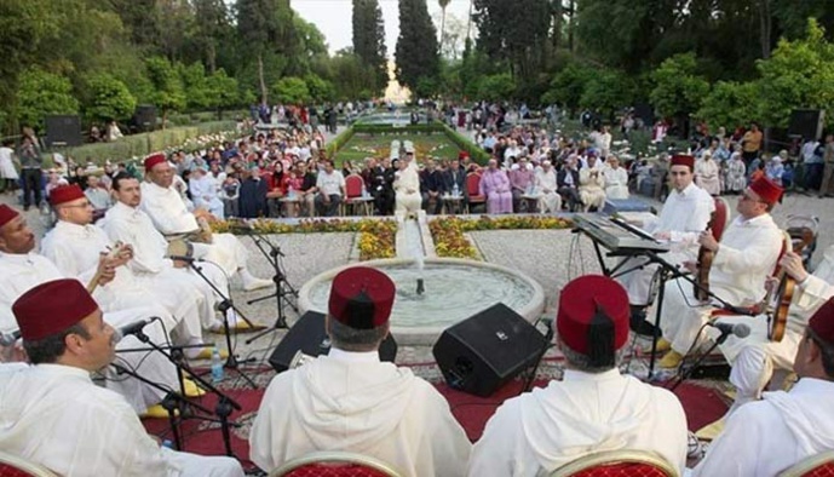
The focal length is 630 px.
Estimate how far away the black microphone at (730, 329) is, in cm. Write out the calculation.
Edges: (710, 324), (750, 332)
True size parallel to the image plane ≈ 28.5 cm
Size in the image = √((750 - 710)² + (332 - 324)²) = 41 px
Depth = focal length × true size / size in the image = 630 × 28.5 / 41 = 437.9 cm
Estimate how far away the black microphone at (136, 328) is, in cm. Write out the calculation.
Edges: (118, 331), (155, 319)
True size parallel to the image plane ≈ 25.0 cm
Size in the image = √((155 - 118)² + (331 - 319)²) = 39 px
Depth = focal length × true size / size in the image = 630 × 25.0 / 39 = 403.8 cm
